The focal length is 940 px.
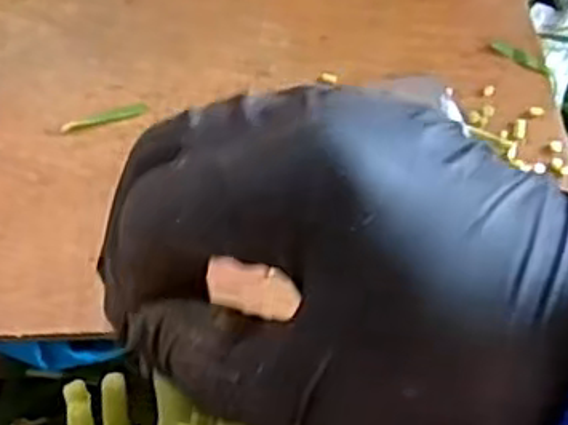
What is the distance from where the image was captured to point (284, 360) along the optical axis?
0.617ft

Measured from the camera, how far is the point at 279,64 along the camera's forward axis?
28.42 inches

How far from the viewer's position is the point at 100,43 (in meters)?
0.704

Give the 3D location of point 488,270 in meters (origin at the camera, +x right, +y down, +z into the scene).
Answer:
(0.039, 0.012, 0.187)

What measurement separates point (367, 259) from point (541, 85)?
0.597m

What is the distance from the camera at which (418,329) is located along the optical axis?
0.608 feet

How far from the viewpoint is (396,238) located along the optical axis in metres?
0.186

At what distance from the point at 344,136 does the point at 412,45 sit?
57.3cm

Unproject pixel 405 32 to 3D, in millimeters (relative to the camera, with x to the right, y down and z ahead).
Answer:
(90, -137, 754)

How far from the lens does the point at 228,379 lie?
0.633 ft

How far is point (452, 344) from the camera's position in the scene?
0.609 ft

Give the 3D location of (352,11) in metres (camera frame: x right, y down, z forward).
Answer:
(0.050, -0.155, 0.756)

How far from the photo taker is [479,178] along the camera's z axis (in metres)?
0.200

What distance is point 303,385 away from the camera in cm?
18.9

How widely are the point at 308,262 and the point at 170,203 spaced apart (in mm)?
34
